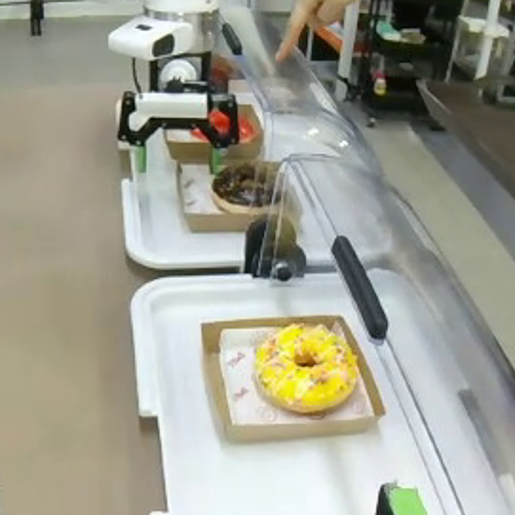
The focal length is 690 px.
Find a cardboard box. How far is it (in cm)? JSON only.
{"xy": [346, 420], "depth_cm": 56.9}
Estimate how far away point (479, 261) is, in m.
2.250
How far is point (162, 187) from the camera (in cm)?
87.7
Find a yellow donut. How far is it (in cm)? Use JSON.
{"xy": [308, 375], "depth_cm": 59.2}
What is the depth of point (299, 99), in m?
0.678
